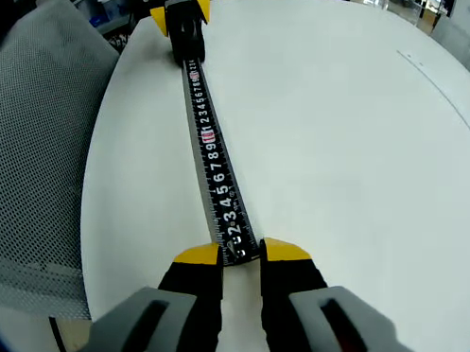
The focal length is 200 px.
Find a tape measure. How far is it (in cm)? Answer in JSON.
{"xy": [231, 228], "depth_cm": 12.1}
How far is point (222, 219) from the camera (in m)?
0.12
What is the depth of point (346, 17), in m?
0.43
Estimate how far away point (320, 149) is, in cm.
17.3
